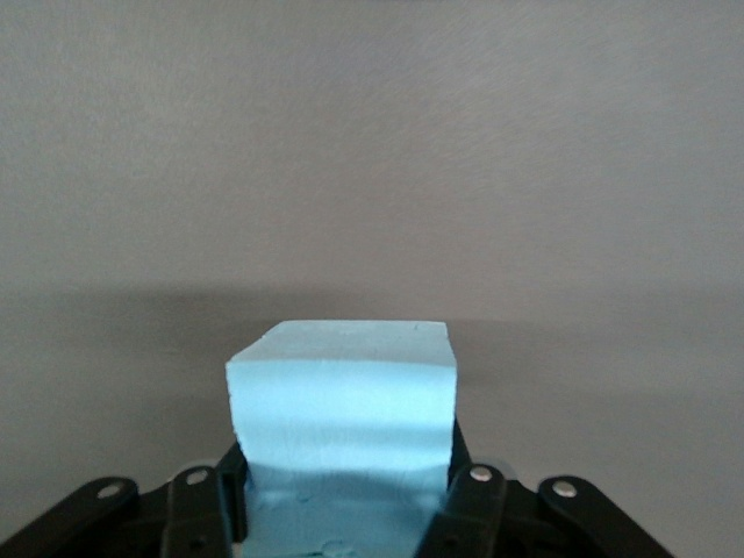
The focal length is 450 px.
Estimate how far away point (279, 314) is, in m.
0.231
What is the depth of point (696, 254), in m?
0.232
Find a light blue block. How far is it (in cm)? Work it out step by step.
Location: (342, 406)
Endpoints: (238, 439), (451, 439)
Apparent span = 451 − 238 = 213 px
True span ≈ 5.9 cm
Distance = focal length × true span / apparent span = 450 × 5.9 / 213 = 12.5 cm
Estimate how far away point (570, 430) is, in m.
0.247
